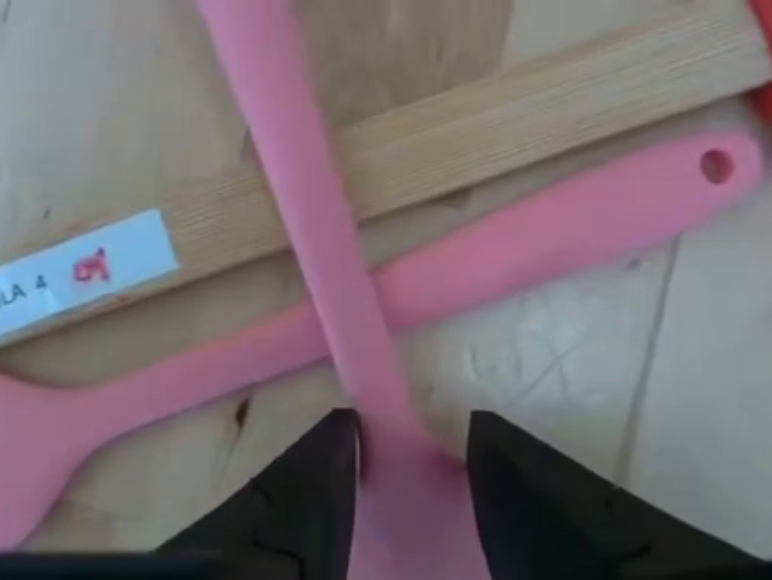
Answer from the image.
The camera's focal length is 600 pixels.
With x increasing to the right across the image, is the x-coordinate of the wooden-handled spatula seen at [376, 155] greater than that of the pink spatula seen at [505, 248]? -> No.
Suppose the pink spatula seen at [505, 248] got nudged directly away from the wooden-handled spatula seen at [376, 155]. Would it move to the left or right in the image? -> Right.
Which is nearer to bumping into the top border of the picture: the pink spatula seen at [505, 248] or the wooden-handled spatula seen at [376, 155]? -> The wooden-handled spatula.
